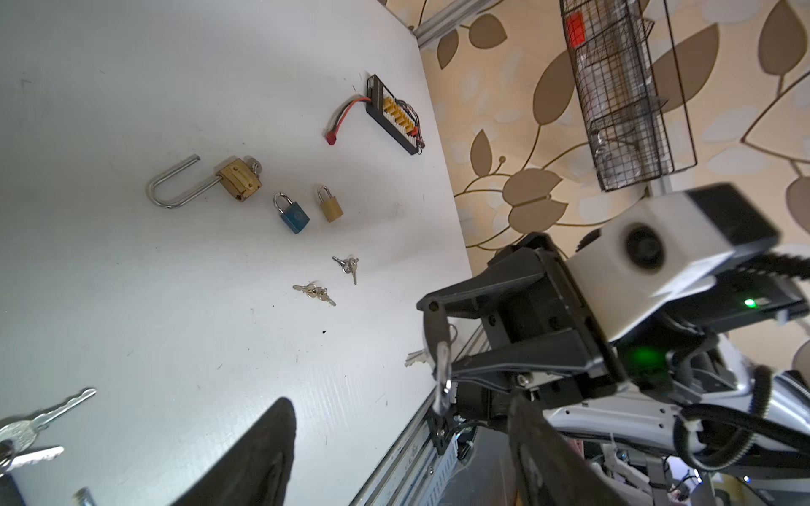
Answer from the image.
Does moving the gripper forward 40 centimetres result in the fingertips passing the brass long-shackle padlock at pixel 238,180?
A. No B. Yes
B
Along the horizontal axis, does the gripper sit right of the brass long-shackle padlock at pixel 238,180?
A. Yes B. No
A
are the fingers sitting to the right of the blue padlock at pixel 293,216?
A. No B. Yes
B
